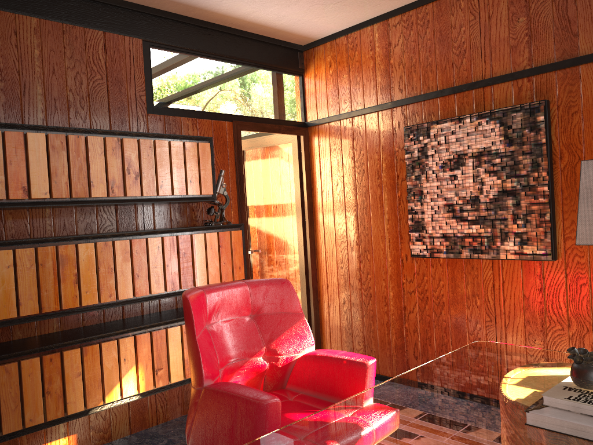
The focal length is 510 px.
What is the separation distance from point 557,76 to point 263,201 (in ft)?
7.98

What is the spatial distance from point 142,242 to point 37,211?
1.85 feet

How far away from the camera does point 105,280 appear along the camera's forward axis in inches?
104

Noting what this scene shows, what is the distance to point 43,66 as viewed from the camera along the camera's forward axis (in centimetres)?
276

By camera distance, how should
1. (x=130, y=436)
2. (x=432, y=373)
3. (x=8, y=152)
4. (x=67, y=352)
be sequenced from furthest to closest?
(x=130, y=436) → (x=67, y=352) → (x=8, y=152) → (x=432, y=373)

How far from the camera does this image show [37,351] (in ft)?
7.98

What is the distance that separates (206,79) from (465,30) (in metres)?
1.70

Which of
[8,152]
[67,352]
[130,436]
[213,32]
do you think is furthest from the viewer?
[213,32]

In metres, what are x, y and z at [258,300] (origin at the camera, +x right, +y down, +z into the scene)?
(-0.17, 0.35, 2.34)

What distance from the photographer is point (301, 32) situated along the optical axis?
3.80m

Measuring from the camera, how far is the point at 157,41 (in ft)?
10.6

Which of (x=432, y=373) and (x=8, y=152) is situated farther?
(x=8, y=152)

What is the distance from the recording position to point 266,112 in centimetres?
387

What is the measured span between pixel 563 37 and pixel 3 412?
3.31 meters

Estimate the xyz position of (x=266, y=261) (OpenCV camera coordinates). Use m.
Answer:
(-0.26, 0.33, 4.41)

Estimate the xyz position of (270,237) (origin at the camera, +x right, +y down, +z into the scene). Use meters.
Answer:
(-0.22, 0.13, 4.37)

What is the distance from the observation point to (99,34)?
2.98 meters

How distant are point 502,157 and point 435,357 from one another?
137 centimetres

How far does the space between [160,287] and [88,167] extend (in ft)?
2.45

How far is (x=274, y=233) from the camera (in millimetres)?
4339

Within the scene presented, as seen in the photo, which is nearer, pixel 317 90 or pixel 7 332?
pixel 7 332

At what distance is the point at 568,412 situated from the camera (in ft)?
4.53

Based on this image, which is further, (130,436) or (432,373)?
(130,436)
